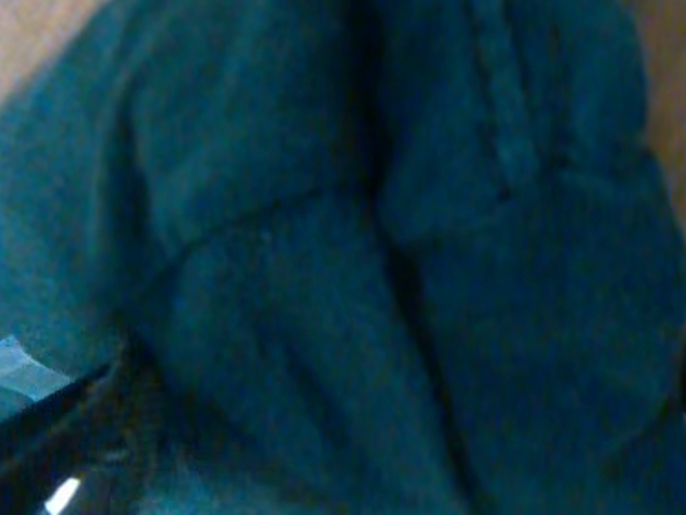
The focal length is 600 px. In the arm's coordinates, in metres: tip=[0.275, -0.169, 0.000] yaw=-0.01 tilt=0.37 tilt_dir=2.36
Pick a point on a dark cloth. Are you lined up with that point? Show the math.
Dark cloth: at (395, 131)
Going straight down, the gripper lands at: (426, 400)
Error right in the picture ≈ 0.000 m
Error up in the picture ≈ 0.044 m
Picture right, in the arm's axes = (cos(yaw), sin(yaw)) = (cos(-0.01), sin(-0.01)) = (1.000, -0.010)
Picture up, in the arm's axes = (-sin(yaw), cos(yaw)) = (0.010, 1.000)
Move = error right * picture right + error up * picture up = 0.000 * (1.000, -0.010) + 0.044 * (0.010, 1.000) = (0.000, 0.044) m
Target = tip + move = (0.275, -0.169) + (0.000, 0.044) = (0.275, -0.125) m
Length of the move = sqrt(0.000^2 + 0.044^2) = 0.044 m
Lined up (within 0.02 m)? 0.044 >= 0.02, so no
